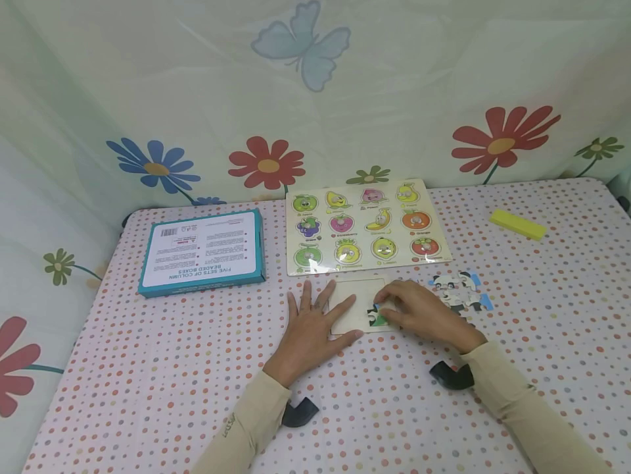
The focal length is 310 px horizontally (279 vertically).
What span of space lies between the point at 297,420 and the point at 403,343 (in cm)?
19.4

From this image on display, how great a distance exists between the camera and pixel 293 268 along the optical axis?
58.6cm

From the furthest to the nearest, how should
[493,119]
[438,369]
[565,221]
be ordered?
[565,221] → [493,119] → [438,369]

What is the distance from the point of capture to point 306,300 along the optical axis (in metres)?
0.53

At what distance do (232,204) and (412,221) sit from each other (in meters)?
0.39

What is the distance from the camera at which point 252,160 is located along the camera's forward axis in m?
0.59

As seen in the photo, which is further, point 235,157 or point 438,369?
point 235,157

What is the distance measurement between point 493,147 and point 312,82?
0.35 metres

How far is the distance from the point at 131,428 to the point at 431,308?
481 mm

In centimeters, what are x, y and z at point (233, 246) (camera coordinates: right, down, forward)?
(-15.5, 2.0, 59.1)

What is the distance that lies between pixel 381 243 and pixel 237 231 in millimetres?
277

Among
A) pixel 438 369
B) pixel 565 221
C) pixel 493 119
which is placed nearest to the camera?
pixel 438 369

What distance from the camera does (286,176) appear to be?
64.6 centimetres

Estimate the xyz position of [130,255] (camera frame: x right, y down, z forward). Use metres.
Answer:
(-0.386, 0.043, 0.651)

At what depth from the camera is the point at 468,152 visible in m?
0.58

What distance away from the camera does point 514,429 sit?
0.38 meters

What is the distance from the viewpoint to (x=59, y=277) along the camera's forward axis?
0.54 metres

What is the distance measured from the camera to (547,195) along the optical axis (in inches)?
24.46

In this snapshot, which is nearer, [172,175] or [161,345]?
[161,345]

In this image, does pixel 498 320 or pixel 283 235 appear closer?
pixel 498 320

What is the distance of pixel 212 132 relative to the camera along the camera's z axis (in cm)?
52.1

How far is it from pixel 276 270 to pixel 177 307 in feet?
0.64

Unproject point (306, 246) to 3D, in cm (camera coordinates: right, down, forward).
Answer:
(-1.9, 2.1, 60.8)
